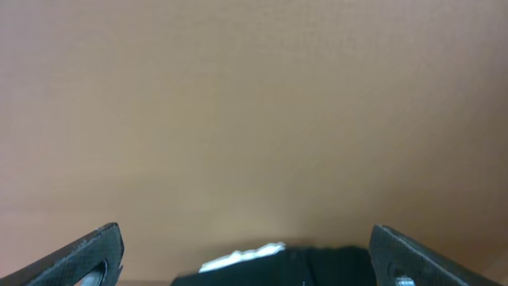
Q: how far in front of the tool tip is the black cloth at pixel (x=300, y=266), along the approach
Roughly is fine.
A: 15 cm
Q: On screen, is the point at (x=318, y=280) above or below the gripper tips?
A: below
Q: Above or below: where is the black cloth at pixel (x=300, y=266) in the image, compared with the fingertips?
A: below
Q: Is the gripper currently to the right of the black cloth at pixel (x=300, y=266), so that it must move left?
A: no
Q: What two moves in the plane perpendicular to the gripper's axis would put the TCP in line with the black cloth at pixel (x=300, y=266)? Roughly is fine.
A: 6 cm right and 19 cm down
